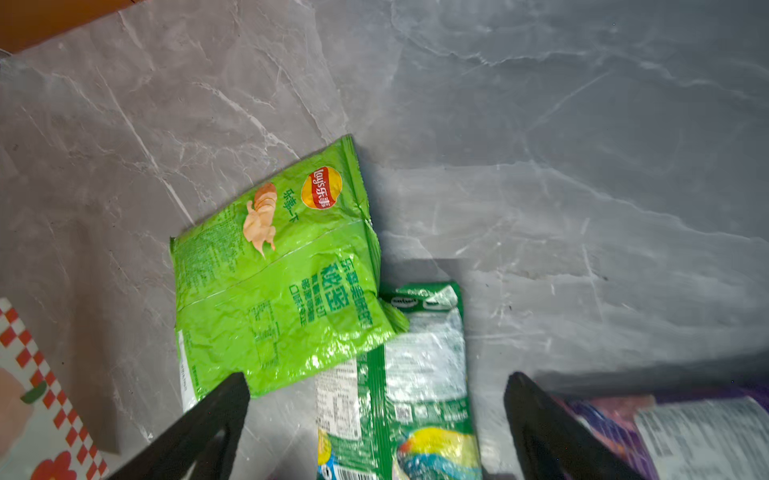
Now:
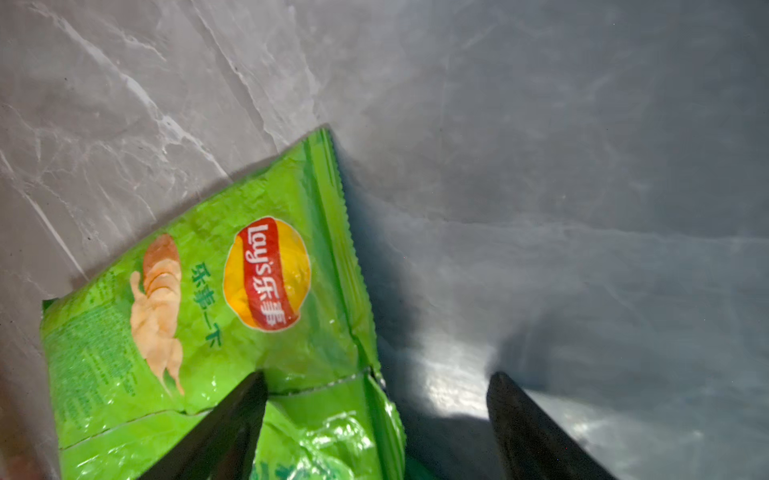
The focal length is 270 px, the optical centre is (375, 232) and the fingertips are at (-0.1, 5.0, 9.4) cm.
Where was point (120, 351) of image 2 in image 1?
[231, 246]
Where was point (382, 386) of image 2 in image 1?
[371, 228]
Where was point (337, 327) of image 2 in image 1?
[352, 204]
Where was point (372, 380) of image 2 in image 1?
[366, 222]
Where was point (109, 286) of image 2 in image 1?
[231, 210]
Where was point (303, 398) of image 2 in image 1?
[337, 230]
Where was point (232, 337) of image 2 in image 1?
[305, 214]
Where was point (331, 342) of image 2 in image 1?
[349, 209]
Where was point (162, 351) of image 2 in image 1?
[263, 234]
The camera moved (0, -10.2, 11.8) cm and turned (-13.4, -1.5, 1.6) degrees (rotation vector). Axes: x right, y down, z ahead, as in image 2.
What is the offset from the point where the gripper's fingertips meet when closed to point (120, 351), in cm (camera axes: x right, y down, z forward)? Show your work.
In image 1: (231, 246)
Lens distortion: small
Corrected for the turn = (231, 246) rotated by (13.4, 1.5, -1.6) degrees = (238, 187)
Parallax in y = 187 − 351 = -164 px
Pixels from centre = 187 − 232 = -45 px
Depth = (focal length × move down − pixels from centre × move ahead) ÷ parallax = (270 × (-10.2) − (-45) × 11.8) ÷ (-164) = (-2754 − (-531)) ÷ (-164) = -2223 ÷ (-164) = 13.6 cm
Right of the camera ≈ -12.9 cm
Down from the camera ≈ 5.6 cm
From the fingertips = (right, down, depth) − fingertips = (-12.9, 5.6, 13.6) − (-0.1, 5.0, 9.4) = (-12.8, 0.6, 4.2) cm
Would closing now pinch that exact spot? no
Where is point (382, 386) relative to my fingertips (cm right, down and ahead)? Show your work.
In image 1: (371, 228)
Lens distortion: small
Corrected for the turn = (371, 228) rotated by (13.4, 1.5, -1.6) degrees = (377, 163)
Parallax in y = 163 − 386 = -223 px
Pixels from centre = 163 − 232 = -69 px
Depth = (focal length × move down − pixels from centre × move ahead) ÷ parallax = (270 × (-10.2) − (-69) × 11.8) ÷ (-223) = (-2754 − (-814.2)) ÷ (-223) = -1939.8 ÷ (-223) = 8.7 cm
Right of the camera ≈ 0.2 cm
Down from the camera ≈ 4.6 cm
From the fingertips = (right, down, depth) − fingertips = (0.2, 4.6, 8.7) − (-0.1, 5.0, 9.4) = (0.3, -0.4, -0.7) cm
Would closing now pinch that exact spot? yes
